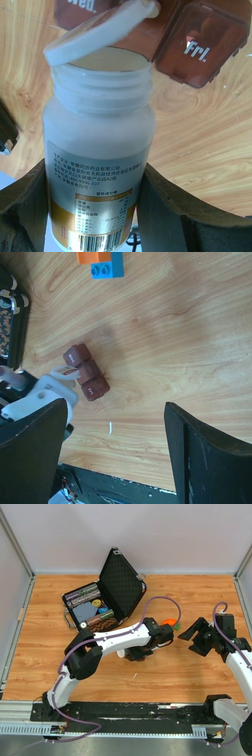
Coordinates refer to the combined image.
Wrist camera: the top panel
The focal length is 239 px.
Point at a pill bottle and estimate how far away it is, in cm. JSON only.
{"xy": [96, 127], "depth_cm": 8.6}
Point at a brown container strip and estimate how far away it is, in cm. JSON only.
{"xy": [201, 44], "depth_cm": 10.3}
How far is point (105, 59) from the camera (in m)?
0.087
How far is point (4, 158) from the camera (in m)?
0.488
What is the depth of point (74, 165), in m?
0.094
